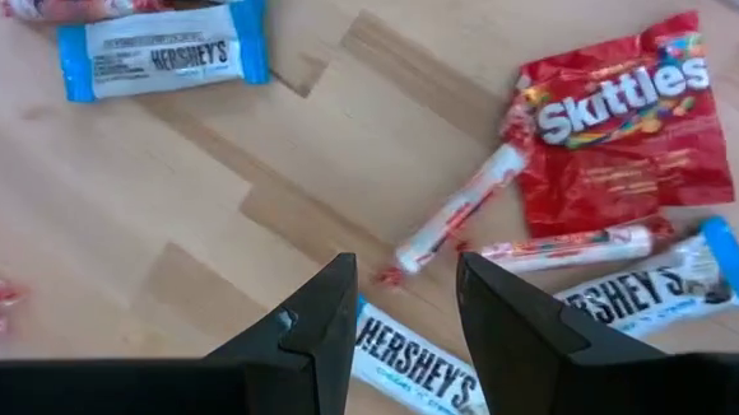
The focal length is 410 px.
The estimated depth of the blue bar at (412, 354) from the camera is 17.1 centimetres.
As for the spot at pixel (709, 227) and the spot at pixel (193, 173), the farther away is the spot at pixel (193, 173).
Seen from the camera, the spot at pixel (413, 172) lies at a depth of 17.0 centimetres.
